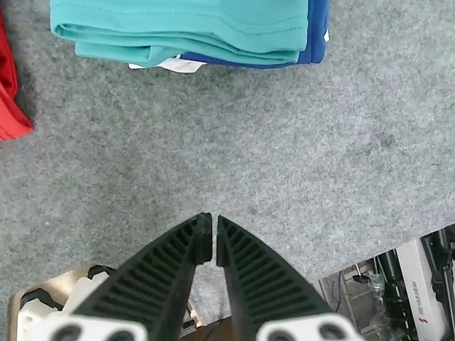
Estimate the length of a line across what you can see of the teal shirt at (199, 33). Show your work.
Actual size ≈ 14.0 cm
Edges: (54, 33), (306, 33)
Apparent size = 306 - 54 = 252 px
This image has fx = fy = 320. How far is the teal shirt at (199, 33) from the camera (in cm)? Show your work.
Distance = focal length · actual size / apparent size = 320 · 14.0 / 252 = 17.8 cm
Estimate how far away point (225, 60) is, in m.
0.206
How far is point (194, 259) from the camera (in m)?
0.118
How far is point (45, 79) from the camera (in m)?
0.225
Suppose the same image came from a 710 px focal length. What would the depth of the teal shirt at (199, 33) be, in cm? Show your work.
Distance = focal length · actual size / apparent size = 710 · 14.0 / 252 = 39.4 cm
